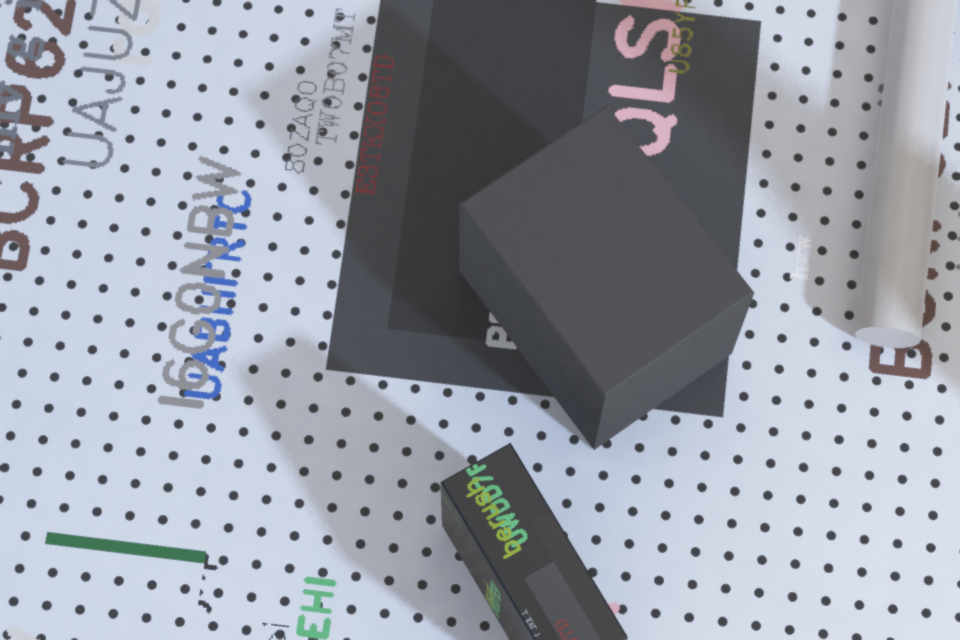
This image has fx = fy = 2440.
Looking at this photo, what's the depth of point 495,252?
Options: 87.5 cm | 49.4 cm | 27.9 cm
87.5 cm

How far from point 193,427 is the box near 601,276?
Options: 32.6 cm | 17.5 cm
17.5 cm

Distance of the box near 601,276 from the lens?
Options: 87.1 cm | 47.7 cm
87.1 cm

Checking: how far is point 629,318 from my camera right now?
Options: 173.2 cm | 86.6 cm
86.6 cm

